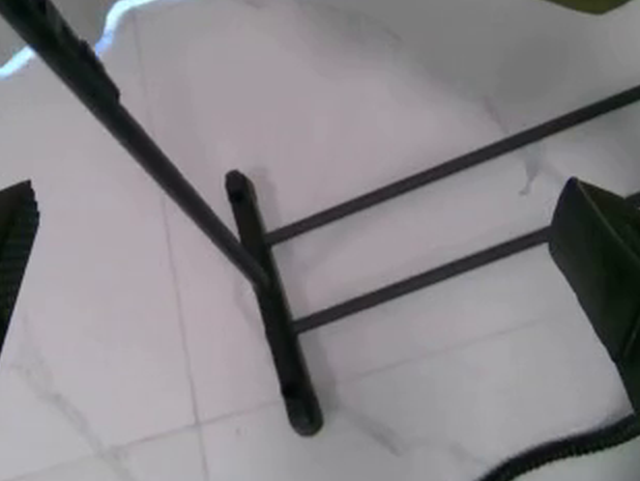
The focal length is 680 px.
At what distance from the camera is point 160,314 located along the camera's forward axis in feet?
3.199

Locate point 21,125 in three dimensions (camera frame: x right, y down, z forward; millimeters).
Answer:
(-568, -219, 1216)

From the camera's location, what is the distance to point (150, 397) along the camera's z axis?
92.3 cm

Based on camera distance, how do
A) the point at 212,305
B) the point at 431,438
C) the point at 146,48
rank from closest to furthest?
the point at 431,438
the point at 212,305
the point at 146,48

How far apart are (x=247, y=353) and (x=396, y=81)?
47.1 centimetres

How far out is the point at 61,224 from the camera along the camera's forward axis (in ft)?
3.576

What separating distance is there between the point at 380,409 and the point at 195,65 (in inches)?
26.68

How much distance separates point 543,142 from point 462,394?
14.28 inches

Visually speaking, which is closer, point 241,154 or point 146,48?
point 241,154

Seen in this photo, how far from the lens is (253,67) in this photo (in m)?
1.133

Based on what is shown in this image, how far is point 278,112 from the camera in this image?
1.077 metres

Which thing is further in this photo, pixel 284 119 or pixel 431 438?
pixel 284 119

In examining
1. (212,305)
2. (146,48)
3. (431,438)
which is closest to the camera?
(431,438)

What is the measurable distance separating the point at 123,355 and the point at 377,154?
47.6 centimetres

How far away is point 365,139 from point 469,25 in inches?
9.68

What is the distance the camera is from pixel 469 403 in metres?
0.825

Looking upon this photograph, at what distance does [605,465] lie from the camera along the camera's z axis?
768 millimetres

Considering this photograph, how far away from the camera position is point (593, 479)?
0.765 metres

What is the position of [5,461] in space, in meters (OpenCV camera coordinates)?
(-0.455, 0.321, 0.931)

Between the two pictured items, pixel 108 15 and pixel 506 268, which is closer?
pixel 506 268

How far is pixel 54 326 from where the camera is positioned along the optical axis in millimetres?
1010

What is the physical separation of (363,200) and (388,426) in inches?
12.25

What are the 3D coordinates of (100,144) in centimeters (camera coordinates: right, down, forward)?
(-38.6, -17.0, 114.0)
